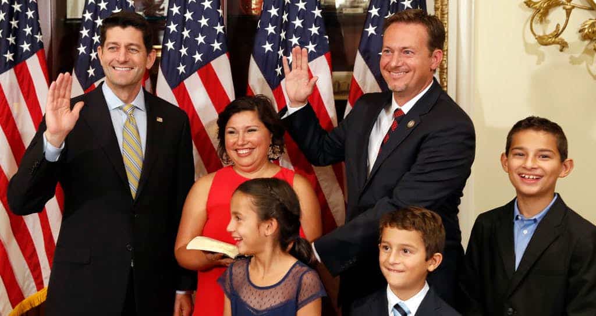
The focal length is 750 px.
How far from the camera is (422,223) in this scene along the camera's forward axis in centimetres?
254

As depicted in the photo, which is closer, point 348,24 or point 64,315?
point 64,315

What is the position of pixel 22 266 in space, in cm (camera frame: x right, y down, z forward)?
(-143, 57, 388)

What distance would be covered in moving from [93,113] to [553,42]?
2173 millimetres

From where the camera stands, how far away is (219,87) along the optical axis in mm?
3850

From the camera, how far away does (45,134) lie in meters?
2.79

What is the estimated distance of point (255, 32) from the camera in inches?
160

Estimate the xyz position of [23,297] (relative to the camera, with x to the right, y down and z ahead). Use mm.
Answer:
(-1436, 731, 3908)

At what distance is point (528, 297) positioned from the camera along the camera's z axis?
2648 mm

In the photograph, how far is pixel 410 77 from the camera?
293cm

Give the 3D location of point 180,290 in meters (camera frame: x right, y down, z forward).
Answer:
(-0.51, 0.57, 3.23)

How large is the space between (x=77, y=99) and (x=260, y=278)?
1.11 meters

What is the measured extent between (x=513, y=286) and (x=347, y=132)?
963 millimetres

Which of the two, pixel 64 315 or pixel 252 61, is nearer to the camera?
pixel 64 315

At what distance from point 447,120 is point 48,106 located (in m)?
1.50

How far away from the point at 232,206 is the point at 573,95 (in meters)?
1.93

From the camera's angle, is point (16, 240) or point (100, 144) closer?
point (100, 144)

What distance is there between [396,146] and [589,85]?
4.41 feet

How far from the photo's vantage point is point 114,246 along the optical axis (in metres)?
3.00

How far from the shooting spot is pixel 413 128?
2.91m

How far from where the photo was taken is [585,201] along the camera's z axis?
3.72 m
